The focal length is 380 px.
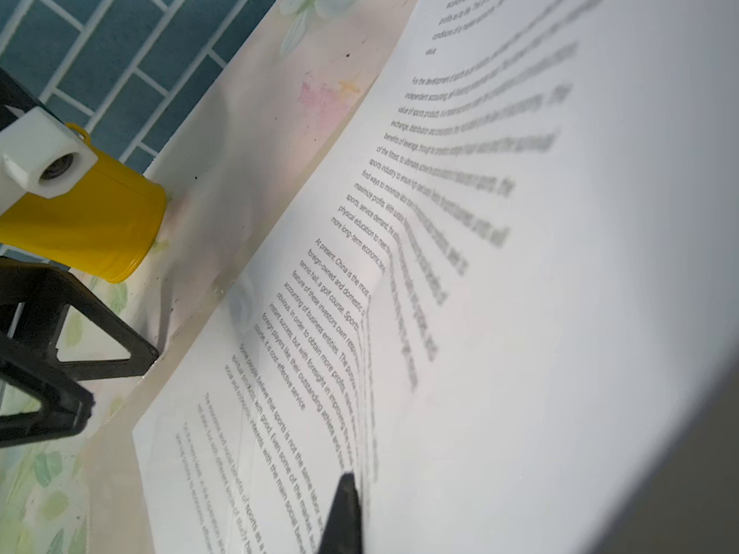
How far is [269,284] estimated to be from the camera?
202 millimetres

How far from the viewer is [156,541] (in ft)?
0.596

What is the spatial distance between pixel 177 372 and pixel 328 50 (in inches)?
8.60

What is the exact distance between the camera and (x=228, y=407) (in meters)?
0.183

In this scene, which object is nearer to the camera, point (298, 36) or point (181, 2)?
point (298, 36)

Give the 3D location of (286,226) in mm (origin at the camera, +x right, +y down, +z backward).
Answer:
(-47, -26, -211)

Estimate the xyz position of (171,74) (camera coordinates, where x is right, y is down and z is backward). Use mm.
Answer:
(-209, -200, -390)

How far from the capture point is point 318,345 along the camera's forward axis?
0.162 metres

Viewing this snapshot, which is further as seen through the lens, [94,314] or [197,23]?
[197,23]

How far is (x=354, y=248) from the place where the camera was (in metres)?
0.171

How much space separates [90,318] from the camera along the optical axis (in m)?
0.211

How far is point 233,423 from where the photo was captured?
0.581 ft

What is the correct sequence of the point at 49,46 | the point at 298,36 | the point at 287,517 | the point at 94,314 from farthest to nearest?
1. the point at 49,46
2. the point at 298,36
3. the point at 94,314
4. the point at 287,517

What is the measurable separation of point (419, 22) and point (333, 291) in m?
0.147

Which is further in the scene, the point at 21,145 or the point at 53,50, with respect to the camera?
the point at 53,50

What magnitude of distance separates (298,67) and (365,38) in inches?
2.42

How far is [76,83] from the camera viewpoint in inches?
14.19

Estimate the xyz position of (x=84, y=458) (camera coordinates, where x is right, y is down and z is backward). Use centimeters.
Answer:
(-19.4, 11.6, -25.0)

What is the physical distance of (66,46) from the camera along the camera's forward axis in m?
0.339

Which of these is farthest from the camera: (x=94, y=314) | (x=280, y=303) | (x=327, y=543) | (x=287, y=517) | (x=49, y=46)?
(x=49, y=46)

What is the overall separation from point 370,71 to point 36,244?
0.835 feet

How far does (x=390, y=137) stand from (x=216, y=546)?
0.188 metres

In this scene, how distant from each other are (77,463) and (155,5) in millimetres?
373
